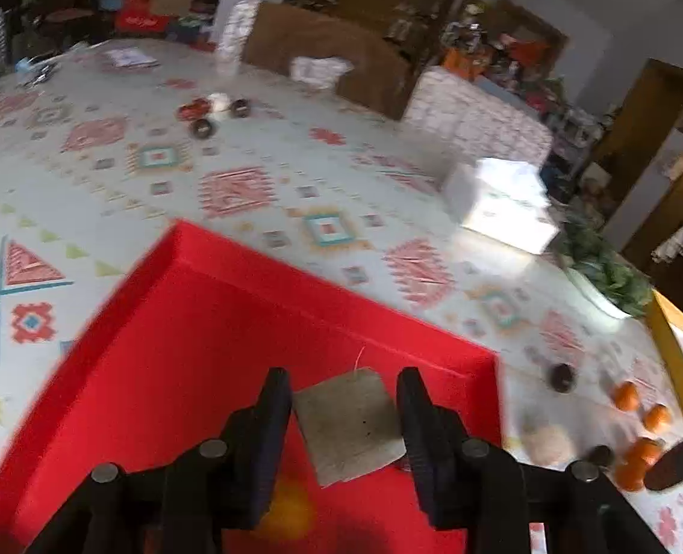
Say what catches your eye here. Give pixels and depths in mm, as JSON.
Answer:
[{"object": "tissue box", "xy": [500, 204], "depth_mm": 404}, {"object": "red tray", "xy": [202, 333], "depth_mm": 203}]

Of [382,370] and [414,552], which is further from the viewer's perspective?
[382,370]

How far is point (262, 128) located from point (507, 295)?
351 mm

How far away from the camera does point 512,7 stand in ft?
10.566

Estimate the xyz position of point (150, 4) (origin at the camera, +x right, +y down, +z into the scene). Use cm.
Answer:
(-127.6, -182.6, 172.6)

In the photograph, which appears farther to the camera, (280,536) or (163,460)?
(163,460)

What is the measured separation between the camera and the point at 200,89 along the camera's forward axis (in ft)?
1.541

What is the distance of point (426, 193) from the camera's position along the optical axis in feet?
1.515

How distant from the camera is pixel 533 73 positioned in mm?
2444

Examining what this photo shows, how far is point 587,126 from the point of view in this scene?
119.53 inches

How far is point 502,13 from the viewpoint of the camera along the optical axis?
329.0 cm

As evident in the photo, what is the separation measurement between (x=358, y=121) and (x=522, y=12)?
450.8 cm

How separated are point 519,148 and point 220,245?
2.984ft

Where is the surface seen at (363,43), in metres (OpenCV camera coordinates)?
(0.051, -0.555, 0.754)

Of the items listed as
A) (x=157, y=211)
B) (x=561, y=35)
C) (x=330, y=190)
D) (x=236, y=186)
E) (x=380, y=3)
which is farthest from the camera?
(x=561, y=35)

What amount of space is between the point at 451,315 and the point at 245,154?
26.5 centimetres

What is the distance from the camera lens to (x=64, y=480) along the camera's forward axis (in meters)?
0.115

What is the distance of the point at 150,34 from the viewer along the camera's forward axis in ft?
6.097
